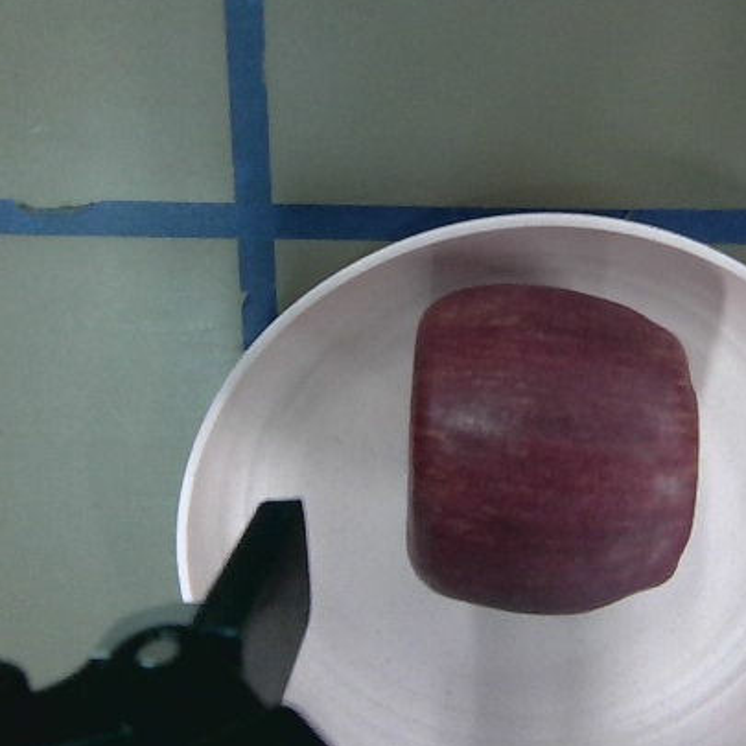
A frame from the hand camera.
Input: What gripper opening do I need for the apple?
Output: Roughly 5.9 cm
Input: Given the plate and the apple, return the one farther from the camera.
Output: The plate
